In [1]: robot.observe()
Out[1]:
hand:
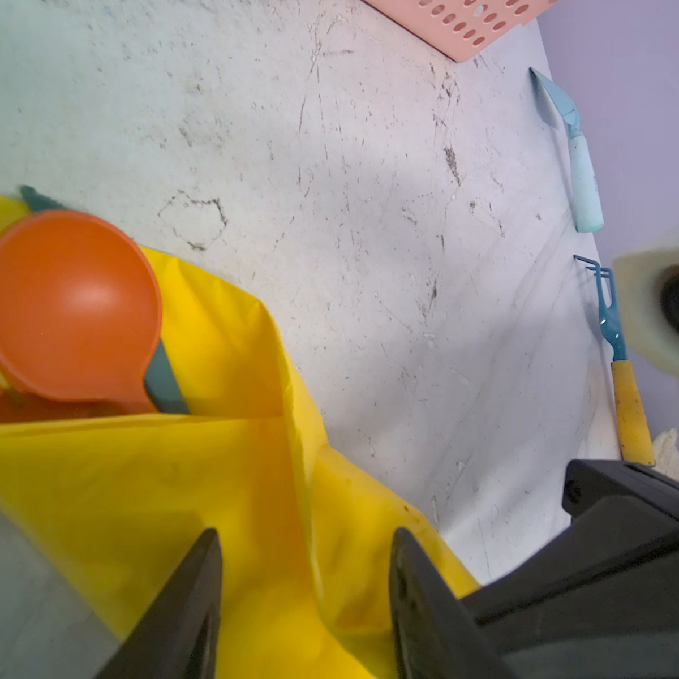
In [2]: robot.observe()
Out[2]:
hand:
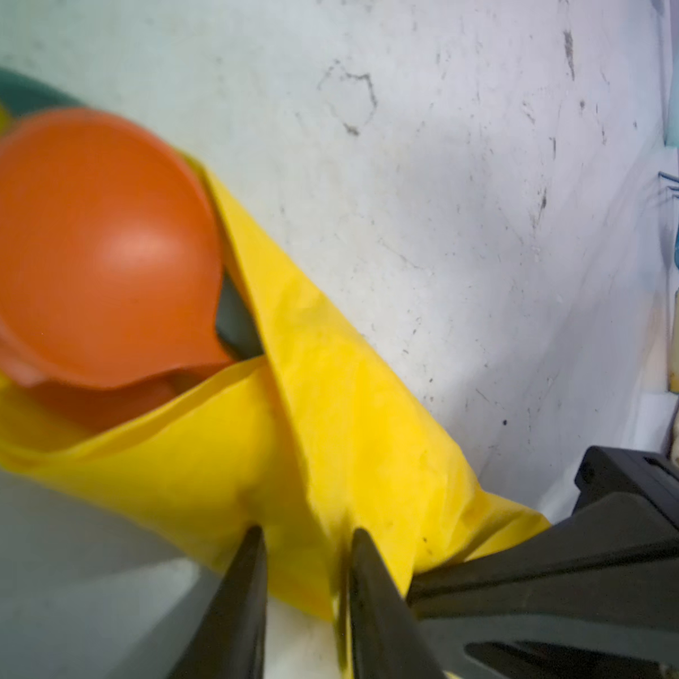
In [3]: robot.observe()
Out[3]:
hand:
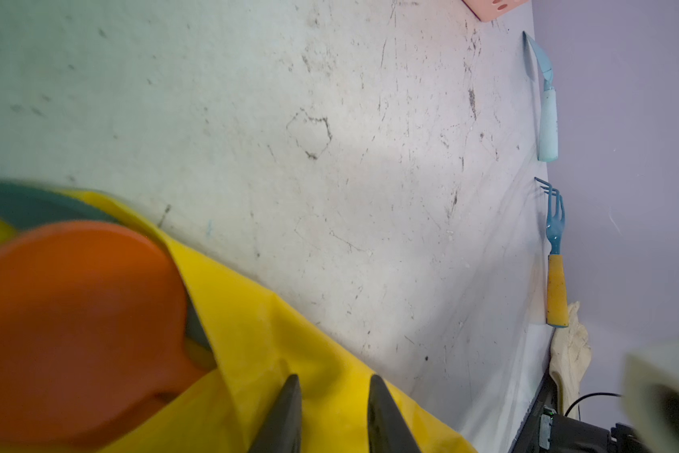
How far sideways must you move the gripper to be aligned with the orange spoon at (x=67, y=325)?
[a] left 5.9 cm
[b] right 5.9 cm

a

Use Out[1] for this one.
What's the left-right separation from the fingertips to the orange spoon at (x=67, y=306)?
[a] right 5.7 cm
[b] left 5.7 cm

b

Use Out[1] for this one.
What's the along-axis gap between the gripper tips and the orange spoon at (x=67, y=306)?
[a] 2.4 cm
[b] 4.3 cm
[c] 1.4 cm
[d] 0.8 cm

a

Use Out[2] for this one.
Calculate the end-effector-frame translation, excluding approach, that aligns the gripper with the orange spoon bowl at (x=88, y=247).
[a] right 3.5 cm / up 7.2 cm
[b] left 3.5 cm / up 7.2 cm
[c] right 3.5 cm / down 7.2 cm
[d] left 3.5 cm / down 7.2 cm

b

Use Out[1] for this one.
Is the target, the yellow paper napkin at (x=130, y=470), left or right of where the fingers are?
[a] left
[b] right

a

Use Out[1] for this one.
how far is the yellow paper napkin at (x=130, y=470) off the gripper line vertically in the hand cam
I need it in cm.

up 1.8 cm

